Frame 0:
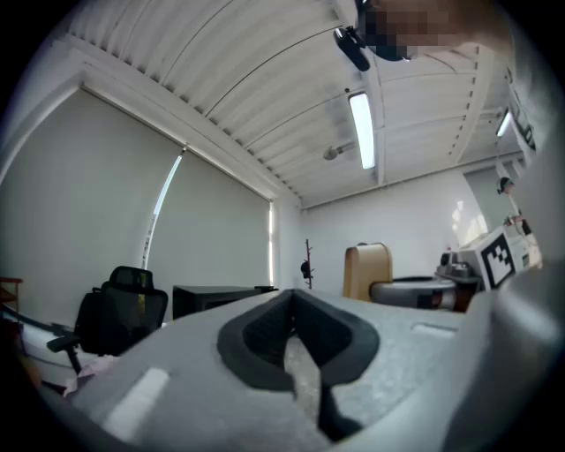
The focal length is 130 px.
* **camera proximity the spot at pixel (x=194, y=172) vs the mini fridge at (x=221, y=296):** mini fridge at (x=221, y=296)
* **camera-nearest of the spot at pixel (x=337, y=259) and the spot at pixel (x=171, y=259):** spot at pixel (x=171, y=259)
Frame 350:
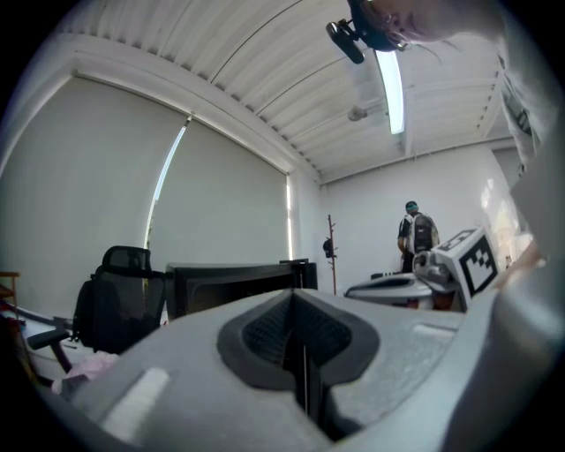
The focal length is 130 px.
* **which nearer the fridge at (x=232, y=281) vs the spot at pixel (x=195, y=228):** fridge at (x=232, y=281)
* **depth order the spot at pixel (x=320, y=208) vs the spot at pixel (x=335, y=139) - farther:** spot at pixel (x=320, y=208)
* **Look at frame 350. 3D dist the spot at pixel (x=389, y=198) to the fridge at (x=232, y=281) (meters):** 2.80
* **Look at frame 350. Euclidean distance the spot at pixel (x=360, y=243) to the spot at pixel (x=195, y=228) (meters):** 2.58
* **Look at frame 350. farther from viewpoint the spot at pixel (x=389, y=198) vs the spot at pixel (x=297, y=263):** spot at pixel (x=389, y=198)
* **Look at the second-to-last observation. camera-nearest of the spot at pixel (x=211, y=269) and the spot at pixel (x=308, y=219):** spot at pixel (x=211, y=269)
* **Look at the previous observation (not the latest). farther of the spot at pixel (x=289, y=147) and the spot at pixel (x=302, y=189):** spot at pixel (x=302, y=189)
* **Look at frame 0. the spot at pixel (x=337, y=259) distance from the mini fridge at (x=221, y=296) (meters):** 2.55
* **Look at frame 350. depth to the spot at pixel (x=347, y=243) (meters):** 2.48
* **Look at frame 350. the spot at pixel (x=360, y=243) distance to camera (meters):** 2.33
